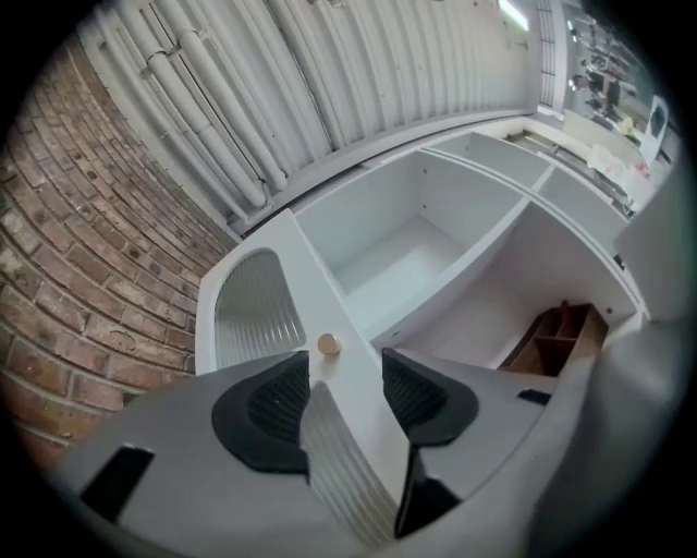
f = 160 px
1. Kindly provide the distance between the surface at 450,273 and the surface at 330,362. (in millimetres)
Best guess: 176 mm.
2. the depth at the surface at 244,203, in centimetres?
The depth is 81.3 cm.
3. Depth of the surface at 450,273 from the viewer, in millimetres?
It's about 185 mm away.
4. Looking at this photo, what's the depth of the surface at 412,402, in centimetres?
The depth is 6.6 cm.
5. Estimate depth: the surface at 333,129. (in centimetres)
Depth: 100.2 cm.
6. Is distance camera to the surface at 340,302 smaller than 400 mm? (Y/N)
Y
